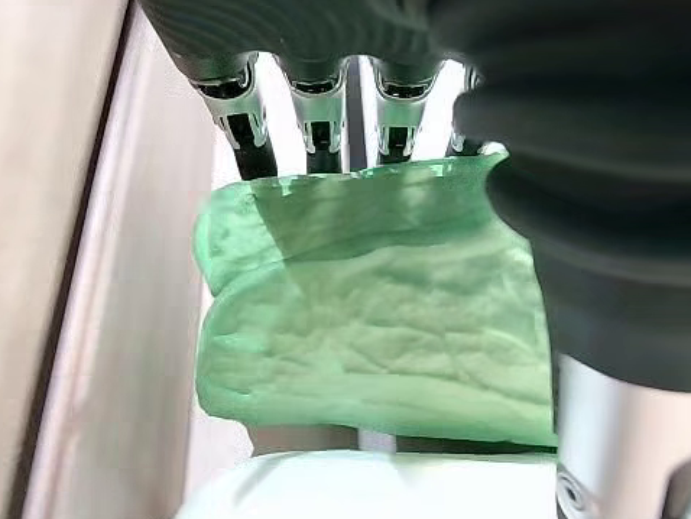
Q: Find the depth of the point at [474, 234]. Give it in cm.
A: ~10.5 centimeters
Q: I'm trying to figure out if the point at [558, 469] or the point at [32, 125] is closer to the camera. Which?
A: the point at [558, 469]
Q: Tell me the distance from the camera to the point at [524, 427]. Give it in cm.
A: ~10.5 centimeters
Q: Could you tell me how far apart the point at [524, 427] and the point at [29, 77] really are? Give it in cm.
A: ~12.8 centimeters
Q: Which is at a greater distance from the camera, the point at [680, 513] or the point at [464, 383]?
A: the point at [464, 383]
